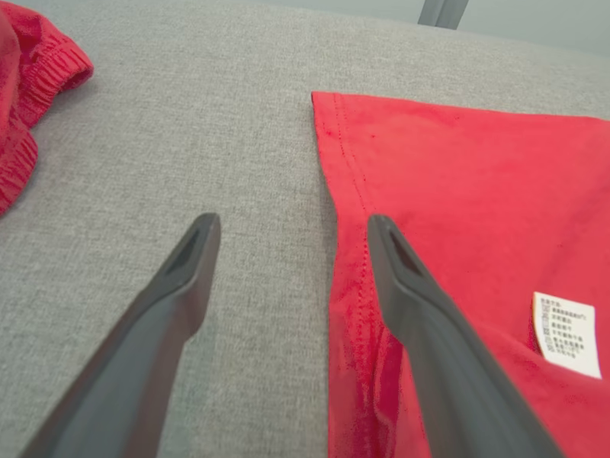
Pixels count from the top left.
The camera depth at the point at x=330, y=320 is fourteen centimetres.
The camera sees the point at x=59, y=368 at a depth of twelve centimetres.
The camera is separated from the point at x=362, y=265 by fifteen centimetres.
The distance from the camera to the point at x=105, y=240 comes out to fifteen centimetres.
